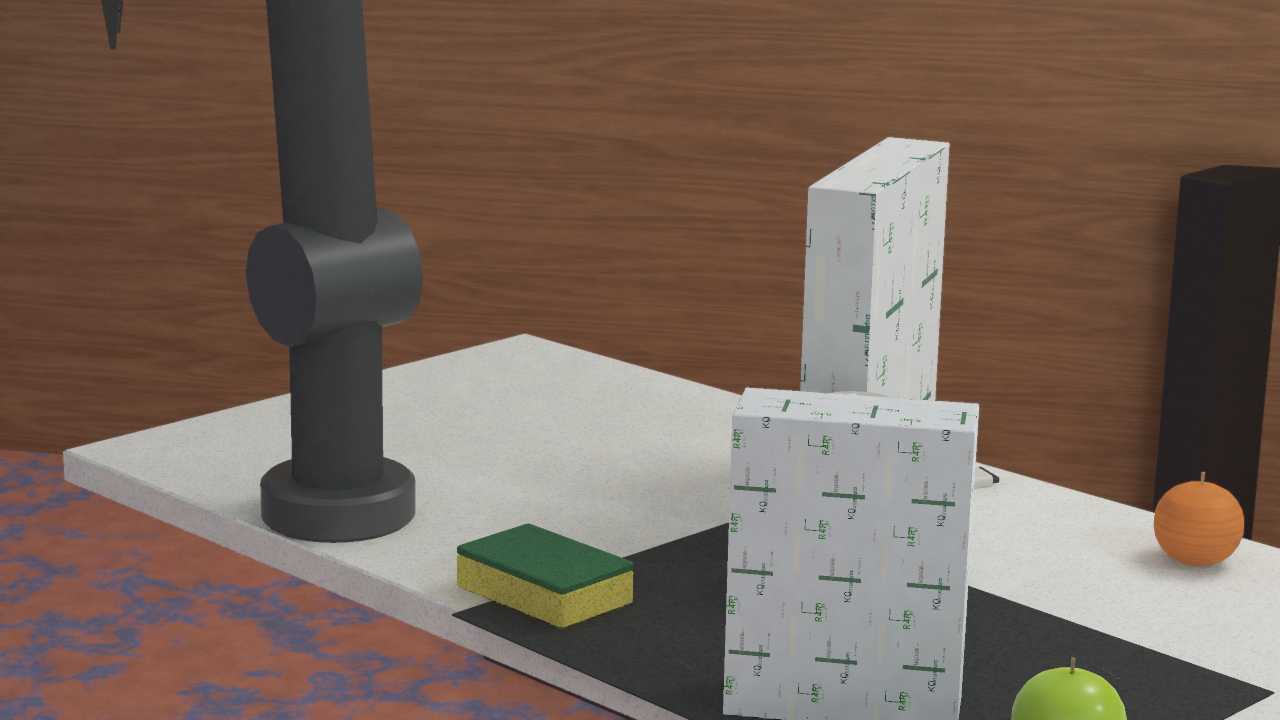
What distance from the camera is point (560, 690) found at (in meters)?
3.683

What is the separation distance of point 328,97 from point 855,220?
39.8cm

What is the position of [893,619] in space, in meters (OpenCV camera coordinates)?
(0.159, 0.162, 1.511)

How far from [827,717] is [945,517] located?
0.156m

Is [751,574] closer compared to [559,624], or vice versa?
[751,574]

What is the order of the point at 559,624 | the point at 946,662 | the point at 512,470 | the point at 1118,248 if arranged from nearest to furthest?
1. the point at 946,662
2. the point at 559,624
3. the point at 512,470
4. the point at 1118,248

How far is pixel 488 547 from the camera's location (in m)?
1.742

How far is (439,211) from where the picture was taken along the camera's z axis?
14.617 feet

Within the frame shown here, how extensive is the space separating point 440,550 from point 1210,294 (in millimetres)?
2543

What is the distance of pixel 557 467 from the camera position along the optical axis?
202.1 centimetres

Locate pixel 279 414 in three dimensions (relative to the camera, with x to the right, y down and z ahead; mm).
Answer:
(-321, 48, 2146)

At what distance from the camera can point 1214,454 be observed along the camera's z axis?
418.8cm

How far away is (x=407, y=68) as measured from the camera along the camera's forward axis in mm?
4391

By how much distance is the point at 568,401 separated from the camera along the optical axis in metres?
2.200

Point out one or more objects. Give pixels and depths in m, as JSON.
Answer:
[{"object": "box", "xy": [848, 556], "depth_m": 1.505}]

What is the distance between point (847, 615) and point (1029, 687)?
0.124 metres

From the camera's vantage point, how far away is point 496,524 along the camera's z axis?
6.185 feet

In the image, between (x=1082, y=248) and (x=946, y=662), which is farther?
(x=1082, y=248)
